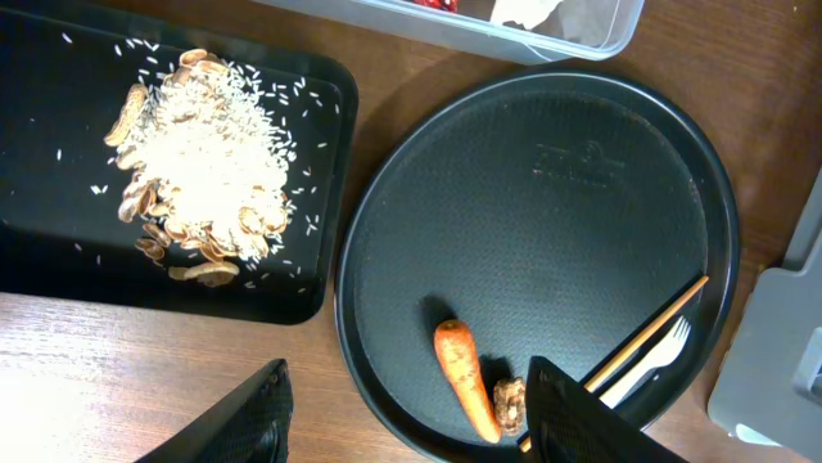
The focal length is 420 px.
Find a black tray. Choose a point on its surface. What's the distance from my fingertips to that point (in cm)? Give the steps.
Where the fingertips would meet: pixel (408, 380), depth ≈ 9.5 cm
Black tray: pixel (67, 79), depth ≈ 28.0 cm
Forward = object depth − fingertip depth = 28.0 − 9.5 = 18.5 cm
Right of the fingertips ≈ -23.3 cm
Down from the fingertips ≈ -13.8 cm
Total distance = √(forward² + right² + down²) = √(18.5² + (-23.3)² + (-13.8)²) = 32.8 cm
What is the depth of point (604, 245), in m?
0.369
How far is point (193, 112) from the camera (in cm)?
28.5
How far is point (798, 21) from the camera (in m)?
0.357
